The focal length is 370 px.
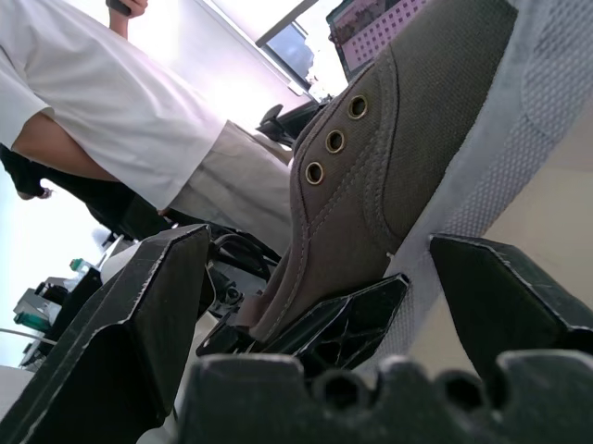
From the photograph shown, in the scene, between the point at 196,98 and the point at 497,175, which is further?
the point at 196,98

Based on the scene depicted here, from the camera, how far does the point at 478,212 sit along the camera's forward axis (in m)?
0.099

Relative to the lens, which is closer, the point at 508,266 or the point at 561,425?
the point at 561,425

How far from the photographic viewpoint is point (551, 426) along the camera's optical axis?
4.4 cm

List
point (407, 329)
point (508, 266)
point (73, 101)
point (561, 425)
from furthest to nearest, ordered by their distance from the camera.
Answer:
point (73, 101) > point (407, 329) > point (508, 266) > point (561, 425)

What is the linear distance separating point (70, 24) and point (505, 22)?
3.321 ft

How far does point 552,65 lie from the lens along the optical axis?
0.082 m

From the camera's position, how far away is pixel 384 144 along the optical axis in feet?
0.334

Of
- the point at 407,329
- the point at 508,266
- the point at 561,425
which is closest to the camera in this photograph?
the point at 561,425

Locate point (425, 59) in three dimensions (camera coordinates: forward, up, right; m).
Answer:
(0.096, 0.042, 0.035)

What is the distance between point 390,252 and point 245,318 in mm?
67

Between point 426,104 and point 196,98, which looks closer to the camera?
point 426,104

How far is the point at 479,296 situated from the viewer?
3.15 inches

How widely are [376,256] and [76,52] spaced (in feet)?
3.184

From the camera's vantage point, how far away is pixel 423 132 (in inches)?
3.85

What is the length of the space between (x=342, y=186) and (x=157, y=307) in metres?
0.062

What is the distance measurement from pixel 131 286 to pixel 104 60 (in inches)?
38.01

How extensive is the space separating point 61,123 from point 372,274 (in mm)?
972

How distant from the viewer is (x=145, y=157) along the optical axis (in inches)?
35.54

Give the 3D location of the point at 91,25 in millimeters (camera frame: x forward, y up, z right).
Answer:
(864, 465, -480)

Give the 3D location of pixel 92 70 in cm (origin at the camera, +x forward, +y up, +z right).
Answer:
(84.5, 34.8, -46.7)

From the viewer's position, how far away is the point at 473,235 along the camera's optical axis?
102 mm

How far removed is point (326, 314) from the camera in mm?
112
